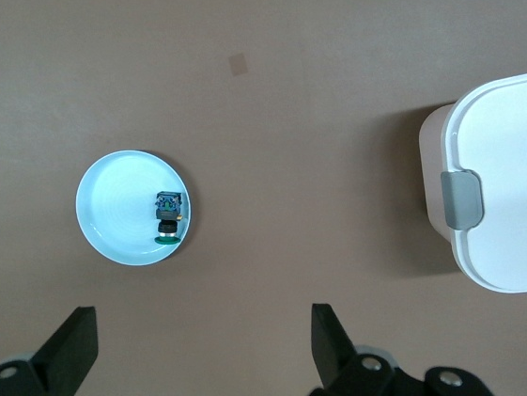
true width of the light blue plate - 7.3 inches
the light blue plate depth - 23.0 inches
